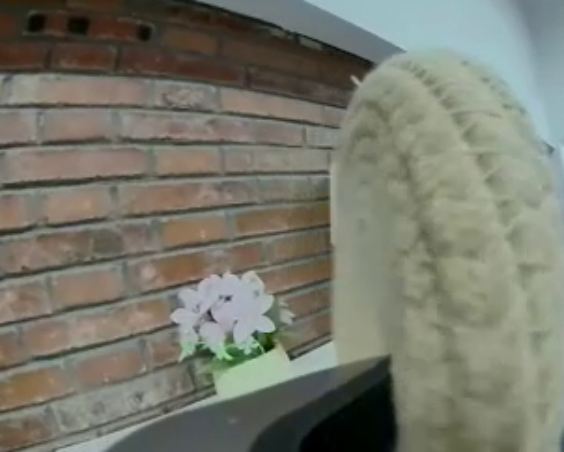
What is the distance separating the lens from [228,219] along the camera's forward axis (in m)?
0.55

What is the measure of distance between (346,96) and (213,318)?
0.60m

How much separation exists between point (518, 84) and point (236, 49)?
163.9 centimetres

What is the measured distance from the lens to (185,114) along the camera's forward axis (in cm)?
52.2

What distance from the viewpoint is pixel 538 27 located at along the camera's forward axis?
1521 mm

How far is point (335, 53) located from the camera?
2.246 feet

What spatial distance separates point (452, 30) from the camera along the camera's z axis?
30.40 inches

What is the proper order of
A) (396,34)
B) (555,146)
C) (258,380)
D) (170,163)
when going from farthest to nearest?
(555,146) → (396,34) → (170,163) → (258,380)

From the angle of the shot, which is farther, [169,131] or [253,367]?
[169,131]

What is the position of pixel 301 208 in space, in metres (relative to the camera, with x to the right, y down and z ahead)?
(0.040, -0.037, 0.617)

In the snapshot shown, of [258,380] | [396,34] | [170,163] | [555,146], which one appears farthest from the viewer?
[555,146]

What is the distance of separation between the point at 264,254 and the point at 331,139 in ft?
1.03

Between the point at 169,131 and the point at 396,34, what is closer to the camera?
the point at 169,131

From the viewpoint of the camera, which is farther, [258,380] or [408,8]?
[408,8]

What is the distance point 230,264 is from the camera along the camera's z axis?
21.38 inches

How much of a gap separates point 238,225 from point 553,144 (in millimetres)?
2758

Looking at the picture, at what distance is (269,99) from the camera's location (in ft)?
1.96

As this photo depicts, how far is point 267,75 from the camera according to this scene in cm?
59.7

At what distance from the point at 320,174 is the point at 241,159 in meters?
0.18

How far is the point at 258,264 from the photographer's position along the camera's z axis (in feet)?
1.86

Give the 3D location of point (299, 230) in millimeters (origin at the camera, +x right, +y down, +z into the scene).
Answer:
(36, 10, 612)

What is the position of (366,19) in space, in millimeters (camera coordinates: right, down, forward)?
(154, -482, 555)

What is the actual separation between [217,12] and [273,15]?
0.12 meters
